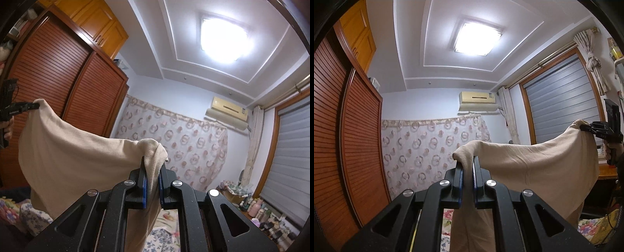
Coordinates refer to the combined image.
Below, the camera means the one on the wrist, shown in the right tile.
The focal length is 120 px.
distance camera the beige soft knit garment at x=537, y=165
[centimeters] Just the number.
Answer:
13
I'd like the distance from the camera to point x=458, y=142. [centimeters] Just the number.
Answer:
232
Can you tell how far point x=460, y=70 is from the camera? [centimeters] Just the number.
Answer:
193
